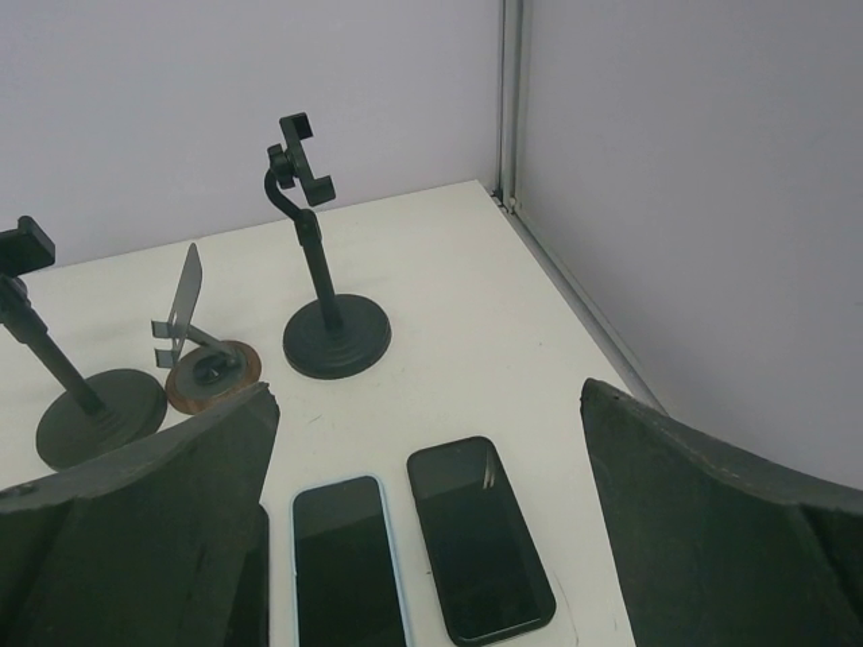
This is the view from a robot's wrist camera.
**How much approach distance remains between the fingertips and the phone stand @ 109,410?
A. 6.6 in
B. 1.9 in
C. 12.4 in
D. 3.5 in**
A

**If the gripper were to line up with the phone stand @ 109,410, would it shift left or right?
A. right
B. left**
B

